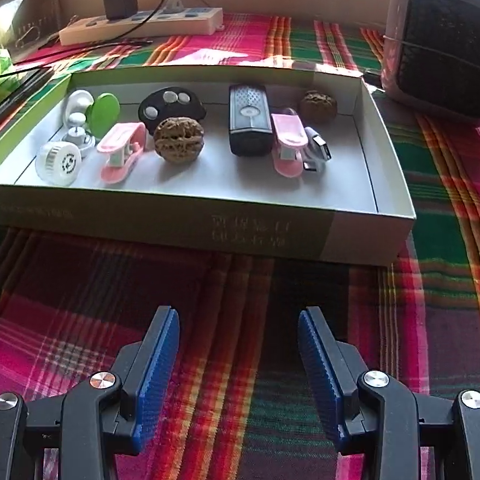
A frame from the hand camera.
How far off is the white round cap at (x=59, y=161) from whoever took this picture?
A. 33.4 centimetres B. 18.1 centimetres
B.
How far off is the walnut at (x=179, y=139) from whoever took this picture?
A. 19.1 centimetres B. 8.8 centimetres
A.
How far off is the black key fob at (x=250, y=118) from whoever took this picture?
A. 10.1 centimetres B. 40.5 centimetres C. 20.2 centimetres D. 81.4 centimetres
C.
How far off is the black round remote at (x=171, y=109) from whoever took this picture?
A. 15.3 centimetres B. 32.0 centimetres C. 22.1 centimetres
C.
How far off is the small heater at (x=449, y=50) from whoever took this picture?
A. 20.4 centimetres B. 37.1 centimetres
A.
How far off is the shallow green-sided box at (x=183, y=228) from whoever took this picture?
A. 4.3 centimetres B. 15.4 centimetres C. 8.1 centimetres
B.
